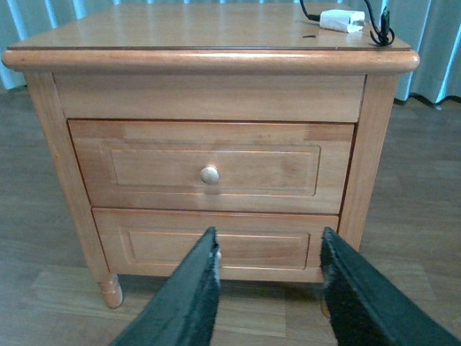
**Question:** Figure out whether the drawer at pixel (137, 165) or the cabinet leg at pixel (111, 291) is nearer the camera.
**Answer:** That's the drawer.

